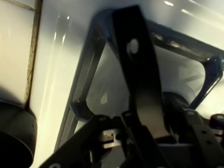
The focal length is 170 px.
Prompt: Which is closer to the camera if you compare the burner grate at [84, 70] and point [99, 20]?
Response: point [99, 20]

Prompt: Assess if point [54, 62] is at a larger distance from the camera than point [8, 8]. Yes or no?
Response: yes

Prompt: Point [221, 32] closer than point [41, 143]? Yes or no?
Response: yes

Prompt: how far the burner grate at [84, 70] from point [221, 32]
Response: 14.1 cm

Prompt: Where along the depth axis is the dark round vessel at [11, 126], counting from the camera?
Response: 17.9 cm

Prompt: For this image, is point [169, 40] less than 8 cm away from the camera? Yes or no?
Response: no

Prompt: Can you tell how far point [222, 15] is from the camera?
Response: 15.0 cm

Prompt: How far is point [8, 8] to the dark round vessel at [11, 126]?
Response: 11.1 cm

